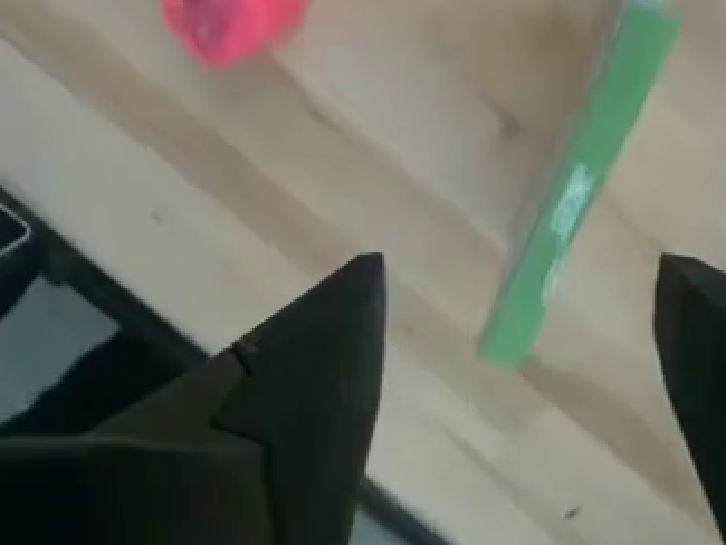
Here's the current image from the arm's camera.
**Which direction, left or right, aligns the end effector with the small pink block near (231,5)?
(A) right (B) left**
(B) left

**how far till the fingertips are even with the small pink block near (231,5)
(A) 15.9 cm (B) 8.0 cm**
(A) 15.9 cm

